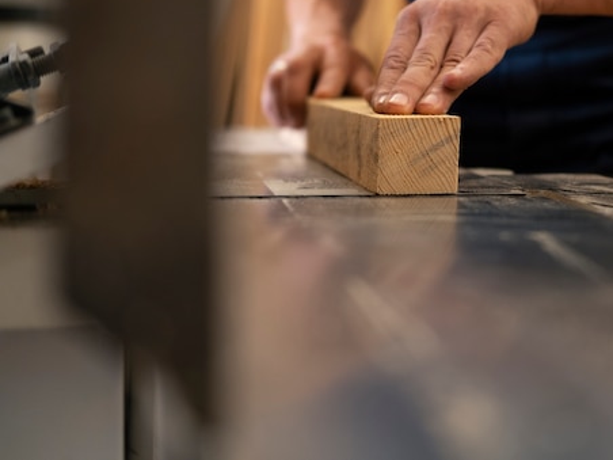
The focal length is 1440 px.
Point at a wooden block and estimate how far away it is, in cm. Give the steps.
Location: (385, 147)
Opposite edges: (307, 125), (456, 166)
Size in pixels = sqrt((456 - 307)^2 + (166 - 125)^2) = 155 px
True size ≈ 9.5 cm
Distance from the camera = focal length * true size / size in pixels = 1440 * 9.5 / 155 = 88.3 cm
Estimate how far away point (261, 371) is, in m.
0.567
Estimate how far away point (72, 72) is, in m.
0.520
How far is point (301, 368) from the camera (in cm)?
57.0
